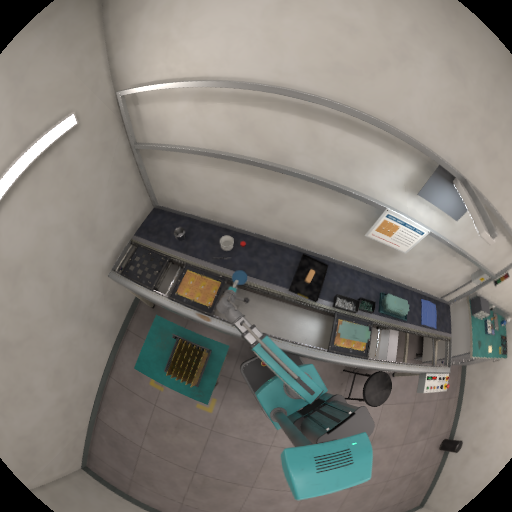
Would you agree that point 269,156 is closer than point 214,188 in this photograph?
Yes

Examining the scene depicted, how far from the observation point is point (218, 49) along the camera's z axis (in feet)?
1.544

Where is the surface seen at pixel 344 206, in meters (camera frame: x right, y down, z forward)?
(0.497, -0.278, 1.004)

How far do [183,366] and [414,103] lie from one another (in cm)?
167.4

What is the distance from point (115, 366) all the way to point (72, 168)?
5.891ft

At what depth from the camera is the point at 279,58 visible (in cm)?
47.3

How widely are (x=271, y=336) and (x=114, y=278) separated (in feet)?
3.614

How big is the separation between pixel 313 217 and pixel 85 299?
169.5 centimetres

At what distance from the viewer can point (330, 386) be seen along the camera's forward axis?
1.519 m

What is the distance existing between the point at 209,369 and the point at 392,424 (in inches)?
86.67

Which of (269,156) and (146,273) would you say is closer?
(269,156)

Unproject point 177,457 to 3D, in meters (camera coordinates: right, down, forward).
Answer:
(-0.733, 1.881, 1.026)

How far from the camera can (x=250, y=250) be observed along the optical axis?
1.297 m

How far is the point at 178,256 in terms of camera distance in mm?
1227

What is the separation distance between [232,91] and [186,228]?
95.8 cm

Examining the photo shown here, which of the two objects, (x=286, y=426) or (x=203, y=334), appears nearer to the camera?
(x=286, y=426)

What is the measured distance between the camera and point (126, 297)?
1.549 m

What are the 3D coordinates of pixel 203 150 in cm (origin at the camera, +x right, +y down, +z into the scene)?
(-26.6, -53.4, 87.2)

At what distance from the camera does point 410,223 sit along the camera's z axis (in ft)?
2.604

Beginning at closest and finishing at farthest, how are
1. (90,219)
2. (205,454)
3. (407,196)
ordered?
(407,196)
(90,219)
(205,454)

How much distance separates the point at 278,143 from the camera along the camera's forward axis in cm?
82.3

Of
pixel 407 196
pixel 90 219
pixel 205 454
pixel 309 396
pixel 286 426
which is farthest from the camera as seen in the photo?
pixel 205 454

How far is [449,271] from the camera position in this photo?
102.3cm
